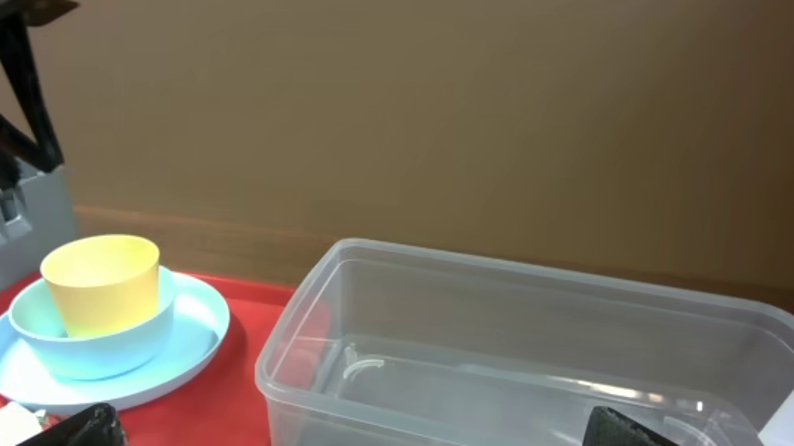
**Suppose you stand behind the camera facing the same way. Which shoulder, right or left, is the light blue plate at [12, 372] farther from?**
Right

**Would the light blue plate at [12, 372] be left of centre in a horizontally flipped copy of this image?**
No

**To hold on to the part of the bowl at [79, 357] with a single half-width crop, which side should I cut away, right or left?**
Right

